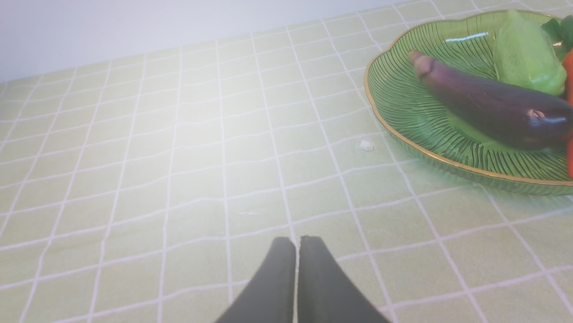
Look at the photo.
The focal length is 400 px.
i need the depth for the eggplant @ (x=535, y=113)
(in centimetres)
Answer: 27.2 centimeters, roughly.
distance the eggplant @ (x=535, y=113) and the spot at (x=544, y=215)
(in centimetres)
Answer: Around 6.8 centimeters.
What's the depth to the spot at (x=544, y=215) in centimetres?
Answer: 26.6 centimeters.
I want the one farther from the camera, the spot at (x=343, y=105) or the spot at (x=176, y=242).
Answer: The spot at (x=343, y=105).
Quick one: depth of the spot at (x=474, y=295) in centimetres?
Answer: 23.2 centimeters, roughly.
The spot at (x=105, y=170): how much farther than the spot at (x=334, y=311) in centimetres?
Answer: That's about 27.8 centimeters.
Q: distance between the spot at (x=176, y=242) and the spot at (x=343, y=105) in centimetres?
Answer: ~19.5 centimeters
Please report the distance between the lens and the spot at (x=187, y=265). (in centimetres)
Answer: 27.1 centimeters.
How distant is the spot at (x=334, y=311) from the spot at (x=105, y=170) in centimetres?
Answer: About 32.5 centimeters apart.
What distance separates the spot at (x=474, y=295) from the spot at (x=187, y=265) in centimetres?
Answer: Looks like 17.8 centimeters.
